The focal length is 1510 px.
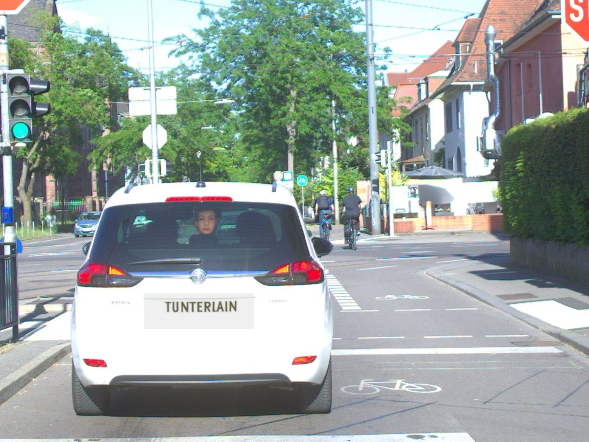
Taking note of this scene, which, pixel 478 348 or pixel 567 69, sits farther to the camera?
pixel 567 69

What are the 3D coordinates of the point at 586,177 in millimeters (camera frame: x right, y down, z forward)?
(4341, -635, 22419)

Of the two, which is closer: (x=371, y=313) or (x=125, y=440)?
(x=125, y=440)

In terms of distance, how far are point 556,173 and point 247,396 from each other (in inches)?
582

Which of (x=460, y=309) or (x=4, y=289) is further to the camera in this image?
(x=460, y=309)

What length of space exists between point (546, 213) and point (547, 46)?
34040 mm

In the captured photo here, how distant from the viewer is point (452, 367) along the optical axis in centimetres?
1357

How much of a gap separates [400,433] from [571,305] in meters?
10.1

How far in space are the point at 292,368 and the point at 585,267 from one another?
14.1 meters

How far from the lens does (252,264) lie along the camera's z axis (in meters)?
9.69

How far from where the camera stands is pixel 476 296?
22742 millimetres

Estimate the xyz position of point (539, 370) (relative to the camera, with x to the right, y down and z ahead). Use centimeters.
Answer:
(217, 131, 1336)

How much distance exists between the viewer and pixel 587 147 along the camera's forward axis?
73.5 feet

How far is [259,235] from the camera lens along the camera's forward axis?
9.72 meters

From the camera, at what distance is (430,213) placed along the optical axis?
2286 inches

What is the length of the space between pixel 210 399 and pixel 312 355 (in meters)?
1.89

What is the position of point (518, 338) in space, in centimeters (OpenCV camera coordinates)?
(238, 125, 1610)

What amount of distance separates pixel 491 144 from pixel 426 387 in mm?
68005

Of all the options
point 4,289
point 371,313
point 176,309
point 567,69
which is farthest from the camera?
point 567,69

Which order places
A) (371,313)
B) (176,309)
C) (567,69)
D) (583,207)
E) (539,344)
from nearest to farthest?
(176,309), (539,344), (371,313), (583,207), (567,69)

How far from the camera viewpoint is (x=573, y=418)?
34.6 ft

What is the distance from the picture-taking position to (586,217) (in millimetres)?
22298

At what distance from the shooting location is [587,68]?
52279 millimetres
